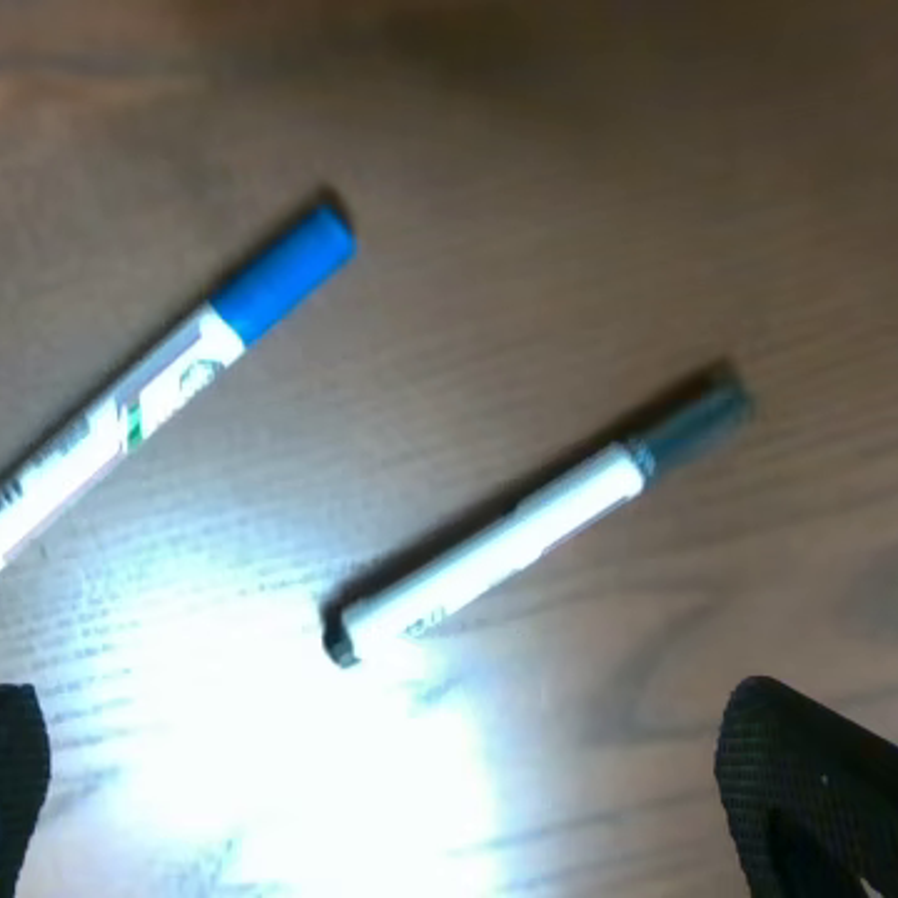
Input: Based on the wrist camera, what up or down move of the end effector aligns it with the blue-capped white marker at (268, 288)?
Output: 23 mm up.
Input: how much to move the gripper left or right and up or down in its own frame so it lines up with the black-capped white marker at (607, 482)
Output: 64 mm right, then 31 mm down.
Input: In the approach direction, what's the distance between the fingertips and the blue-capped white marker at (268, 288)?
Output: Approx. 129 mm.
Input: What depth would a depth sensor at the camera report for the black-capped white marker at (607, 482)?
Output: Approx. 224 mm.
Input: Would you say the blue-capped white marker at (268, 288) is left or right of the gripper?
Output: Left.
